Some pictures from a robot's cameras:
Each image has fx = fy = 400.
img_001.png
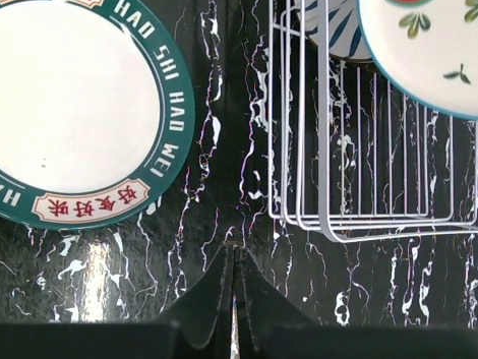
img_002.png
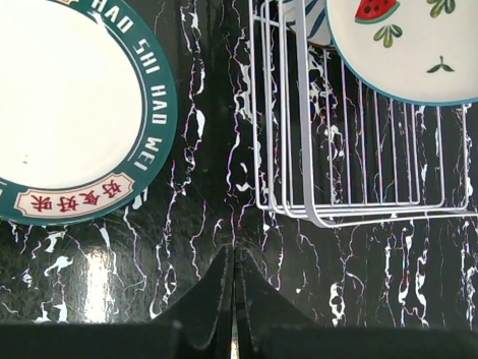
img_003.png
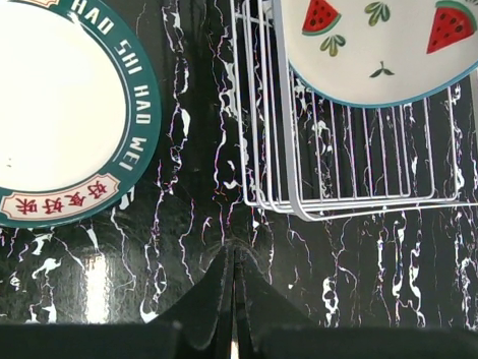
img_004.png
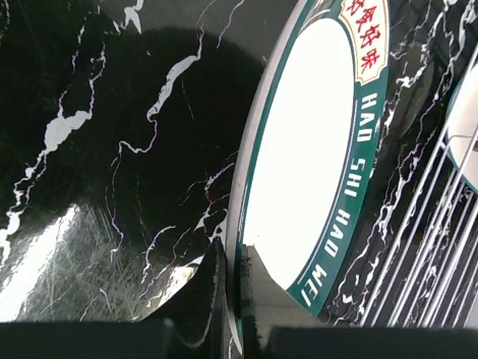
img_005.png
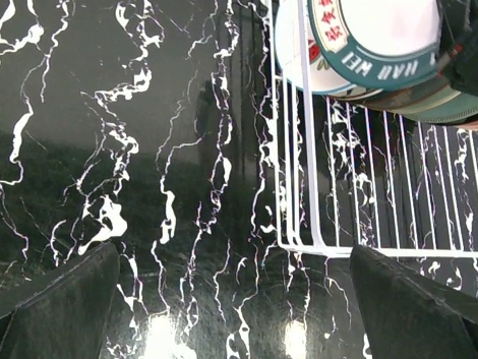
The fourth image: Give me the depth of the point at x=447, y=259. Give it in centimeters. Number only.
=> 47.0
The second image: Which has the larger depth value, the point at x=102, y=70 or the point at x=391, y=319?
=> point at x=391, y=319
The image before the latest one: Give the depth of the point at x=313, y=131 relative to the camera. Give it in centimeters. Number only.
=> 22.8
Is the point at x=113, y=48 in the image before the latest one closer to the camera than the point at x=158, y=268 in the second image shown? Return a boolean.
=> True
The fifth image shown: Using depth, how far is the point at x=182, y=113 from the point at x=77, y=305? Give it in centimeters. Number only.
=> 33.4
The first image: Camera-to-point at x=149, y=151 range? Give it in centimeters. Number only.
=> 33.9
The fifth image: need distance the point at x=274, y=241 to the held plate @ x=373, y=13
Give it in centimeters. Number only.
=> 23.6
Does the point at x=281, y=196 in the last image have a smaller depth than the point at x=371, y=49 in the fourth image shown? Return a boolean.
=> False
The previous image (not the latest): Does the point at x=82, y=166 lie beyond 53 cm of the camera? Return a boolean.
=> False
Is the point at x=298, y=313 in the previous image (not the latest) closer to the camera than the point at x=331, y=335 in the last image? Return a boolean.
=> True
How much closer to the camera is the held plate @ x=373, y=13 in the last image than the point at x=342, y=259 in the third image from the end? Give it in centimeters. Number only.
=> 14.0
